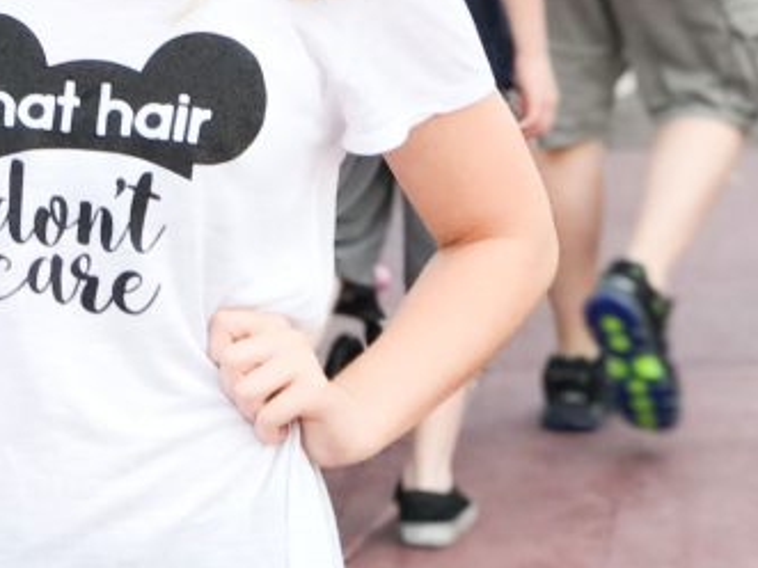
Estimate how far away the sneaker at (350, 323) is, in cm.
507.8
